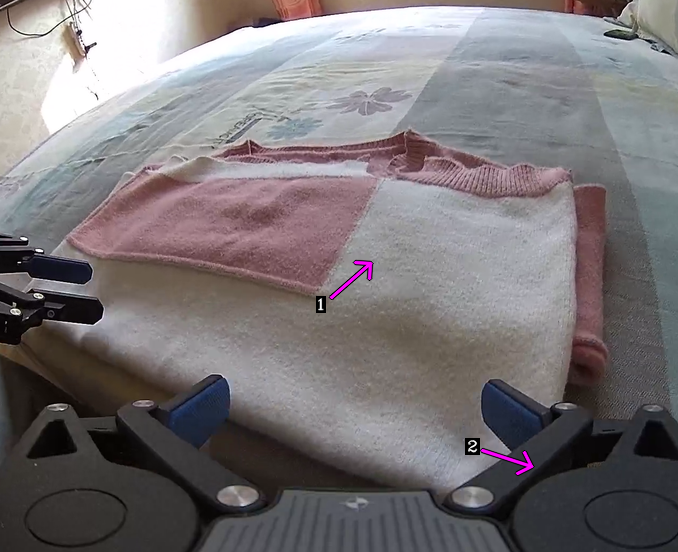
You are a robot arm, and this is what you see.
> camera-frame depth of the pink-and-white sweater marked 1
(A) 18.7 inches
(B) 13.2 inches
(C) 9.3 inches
C
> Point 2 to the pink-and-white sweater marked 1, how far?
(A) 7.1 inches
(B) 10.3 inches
A
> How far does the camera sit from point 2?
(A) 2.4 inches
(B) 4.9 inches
A
